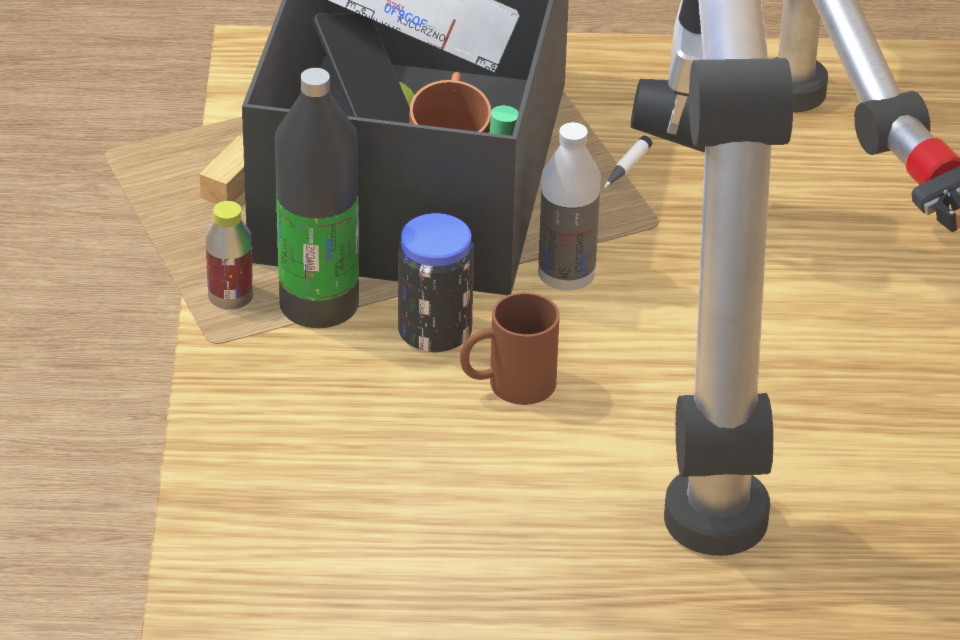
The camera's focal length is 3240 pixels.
camera range to the phone at x=362, y=67: 3.62 m
camera range to point x=575, y=182: 3.53 m
camera range to the jar at x=435, y=283: 3.46 m
